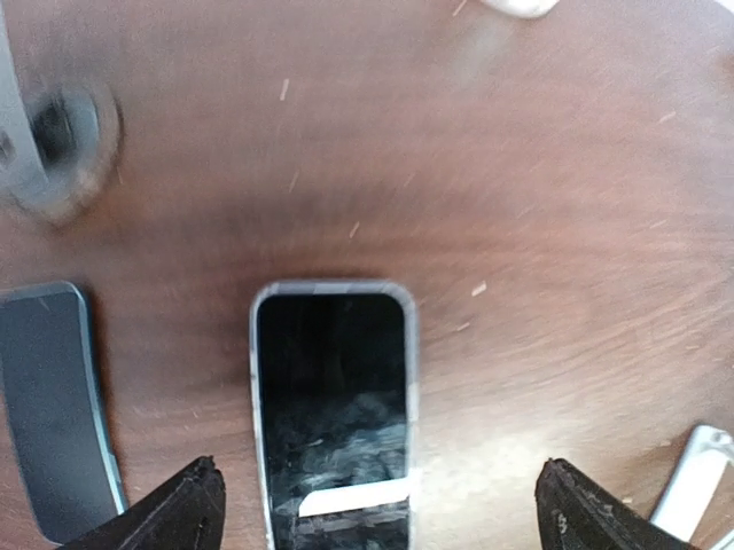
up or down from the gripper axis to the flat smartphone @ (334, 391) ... down
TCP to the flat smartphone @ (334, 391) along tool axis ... 7.4 cm
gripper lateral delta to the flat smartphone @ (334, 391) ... 2.1 cm to the left
